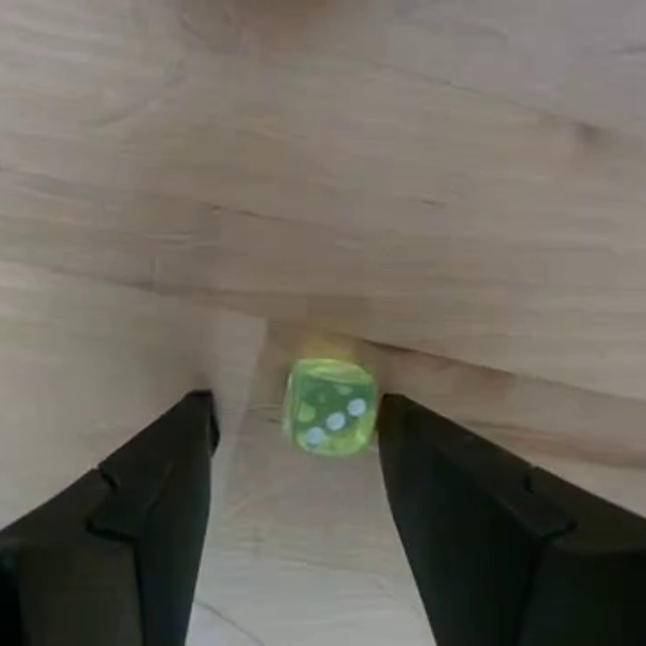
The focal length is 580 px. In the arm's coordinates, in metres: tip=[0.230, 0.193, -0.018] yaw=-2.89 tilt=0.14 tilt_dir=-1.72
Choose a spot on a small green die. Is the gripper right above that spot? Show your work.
Small green die: pixel (331, 404)
Where the gripper would land: (303, 421)
Gap right in the picture ≈ 0.003 m
Gap up in the picture ≈ 0.007 m
Picture right, in the arm's axes = (cos(yaw), sin(yaw)) = (cos(-2.89), sin(-2.89)) = (-0.969, -0.249)
Picture up, in the arm's axes = (-sin(yaw), cos(yaw)) = (0.249, -0.969)
Move = gap right · picture right + gap up · picture up = 0.003 · (-0.969, -0.249) + 0.007 · (0.249, -0.969) = (-0.001, -0.008) m
New position = tip + move = (0.230, 0.193) + (-0.001, -0.008) = (0.229, 0.185) m
Distance to move = √((-0.001)² + (-0.008)²) = 0.008 m
Lined up (within 0.02 m)? 0.008 < 0.02, so yes
